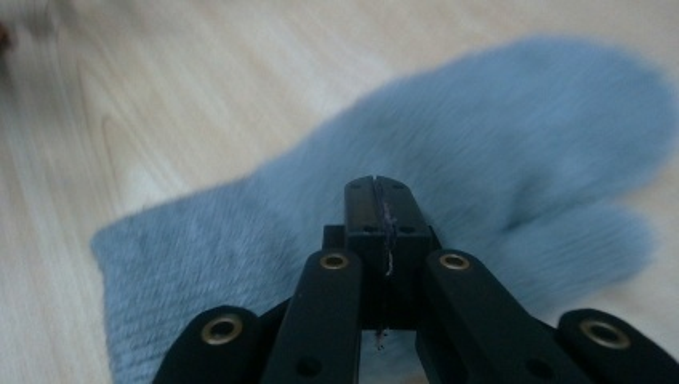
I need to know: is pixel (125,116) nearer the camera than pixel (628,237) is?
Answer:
No.
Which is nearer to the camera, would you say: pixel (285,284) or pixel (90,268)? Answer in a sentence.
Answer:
Comparing pixel (285,284) and pixel (90,268), the smaller distance from the camera belongs to pixel (285,284).
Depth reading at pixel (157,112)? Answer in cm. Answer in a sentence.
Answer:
The distance from the camera to pixel (157,112) comes out to 17.6 cm.
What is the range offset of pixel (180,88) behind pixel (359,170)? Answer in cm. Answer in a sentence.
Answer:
The distance from the camera to pixel (180,88) exceeds that to pixel (359,170) by 4.4 cm.
